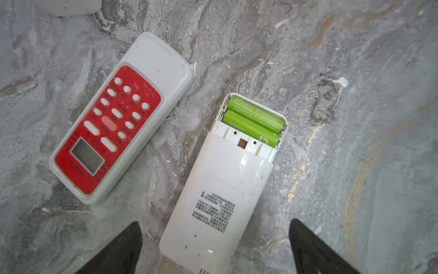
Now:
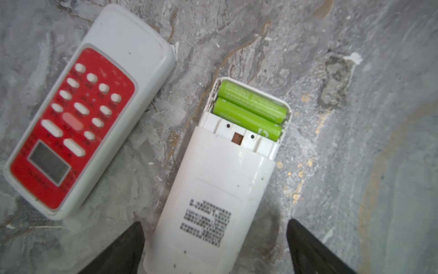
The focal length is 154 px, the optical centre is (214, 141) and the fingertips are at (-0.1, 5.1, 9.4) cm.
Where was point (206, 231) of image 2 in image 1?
[213, 218]
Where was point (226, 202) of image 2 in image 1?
[231, 195]
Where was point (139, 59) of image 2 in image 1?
[165, 76]
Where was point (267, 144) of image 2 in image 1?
[266, 149]
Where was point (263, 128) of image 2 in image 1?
[263, 136]
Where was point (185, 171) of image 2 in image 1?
[198, 168]
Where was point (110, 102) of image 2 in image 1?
[140, 109]
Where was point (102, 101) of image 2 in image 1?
[134, 108]
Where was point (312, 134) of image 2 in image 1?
[305, 143]
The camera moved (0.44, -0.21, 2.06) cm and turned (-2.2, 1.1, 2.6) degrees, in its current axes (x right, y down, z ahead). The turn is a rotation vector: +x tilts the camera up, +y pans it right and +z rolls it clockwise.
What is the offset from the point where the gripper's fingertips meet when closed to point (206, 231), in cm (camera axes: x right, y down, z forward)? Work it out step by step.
Same point in image 1: (213, 218)
Lens distortion: small
Without the rotation = (213, 218) rotated by (2.2, -1.1, -2.6) degrees = (213, 211)
Disparity in y = 211 − 231 = -20 px
Pixels from centre = 211 − 141 = 70 px
Depth = (focal length × move down − pixels from centre × move ahead) ÷ disparity = (154 × (-0.21) − 70 × 2.06) ÷ (-20) = (-32.34 − 144.2) ÷ (-20) = -176.54 ÷ (-20) = 8.8 cm
Right of the camera ≈ -0.4 cm
Down from the camera ≈ 4.8 cm
From the fingertips = (right, down, depth) − fingertips = (-0.4, 4.8, 8.8) − (-0.1, 5.1, 9.4) = (-0.3, -0.3, -0.6) cm
Between the fingers? yes
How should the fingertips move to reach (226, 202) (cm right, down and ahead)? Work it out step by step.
Same point in image 1: (231, 195)
Lens distortion: small
Without the rotation = (231, 195) rotated by (2.2, -1.1, -2.6) degrees = (230, 188)
Disparity in y = 188 − 202 = -14 px
Pixels from centre = 188 − 141 = 47 px
Depth = (focal length × move down − pixels from centre × move ahead) ÷ disparity = (154 × (-0.21) − 47 × 2.06) ÷ (-14) = (-32.34 − 96.82) ÷ (-14) = -129.16 ÷ (-14) = 9.2 cm
Right of the camera ≈ 0.7 cm
Down from the camera ≈ 3.4 cm
From the fingertips = (right, down, depth) − fingertips = (0.7, 3.4, 9.2) − (-0.1, 5.1, 9.4) = (0.8, -1.7, -0.2) cm
Between the fingers? maybe
